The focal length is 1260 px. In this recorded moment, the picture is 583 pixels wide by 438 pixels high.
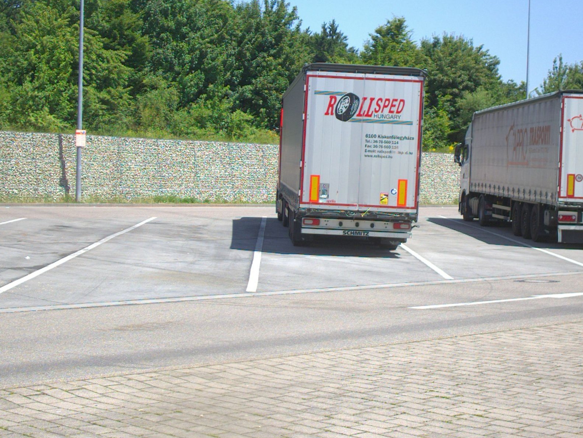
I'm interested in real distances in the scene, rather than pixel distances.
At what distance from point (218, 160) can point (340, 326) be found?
132ft

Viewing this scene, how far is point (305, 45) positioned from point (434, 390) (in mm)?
54649

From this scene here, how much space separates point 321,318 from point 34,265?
8199mm

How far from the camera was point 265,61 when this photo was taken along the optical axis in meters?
59.7

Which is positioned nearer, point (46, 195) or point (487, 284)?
point (487, 284)

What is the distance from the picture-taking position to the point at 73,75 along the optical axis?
5088cm

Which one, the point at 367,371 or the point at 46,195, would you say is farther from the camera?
the point at 46,195

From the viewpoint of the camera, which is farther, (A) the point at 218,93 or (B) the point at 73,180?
(A) the point at 218,93

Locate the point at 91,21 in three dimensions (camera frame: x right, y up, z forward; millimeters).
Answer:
(-8715, 8536, 54899)

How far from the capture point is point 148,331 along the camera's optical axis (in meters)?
13.4

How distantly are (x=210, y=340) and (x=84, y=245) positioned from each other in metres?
14.4

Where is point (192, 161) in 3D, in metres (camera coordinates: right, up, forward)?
(-4.11, 2.36, 52.65)

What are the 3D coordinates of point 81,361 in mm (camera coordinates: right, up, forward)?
(-1774, -1193, 10682)

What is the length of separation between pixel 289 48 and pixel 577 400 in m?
52.9

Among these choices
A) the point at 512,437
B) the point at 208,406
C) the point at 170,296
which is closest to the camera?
the point at 512,437

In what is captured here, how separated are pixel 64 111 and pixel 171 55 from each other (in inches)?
260

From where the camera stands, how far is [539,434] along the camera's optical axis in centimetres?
753

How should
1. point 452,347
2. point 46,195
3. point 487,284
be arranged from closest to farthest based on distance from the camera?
point 452,347 < point 487,284 < point 46,195

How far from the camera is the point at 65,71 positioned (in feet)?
167

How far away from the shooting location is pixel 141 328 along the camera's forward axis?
1383 cm

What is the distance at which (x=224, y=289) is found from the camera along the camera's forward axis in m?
19.1

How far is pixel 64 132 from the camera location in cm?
4908

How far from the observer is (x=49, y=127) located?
50.1 meters
